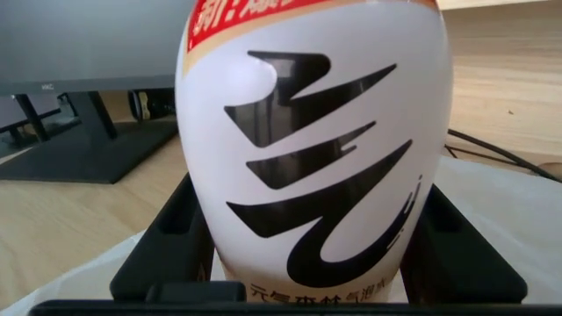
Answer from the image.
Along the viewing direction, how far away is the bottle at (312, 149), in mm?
Approximately 59 mm.
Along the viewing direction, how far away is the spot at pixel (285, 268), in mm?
Approximately 73 mm.
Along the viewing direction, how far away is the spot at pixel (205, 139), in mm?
Approximately 65 mm.
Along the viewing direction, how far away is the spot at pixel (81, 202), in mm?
Approximately 333 mm.
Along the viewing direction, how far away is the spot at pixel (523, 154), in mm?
Approximately 319 mm.
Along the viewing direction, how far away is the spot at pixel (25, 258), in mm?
Approximately 261 mm.
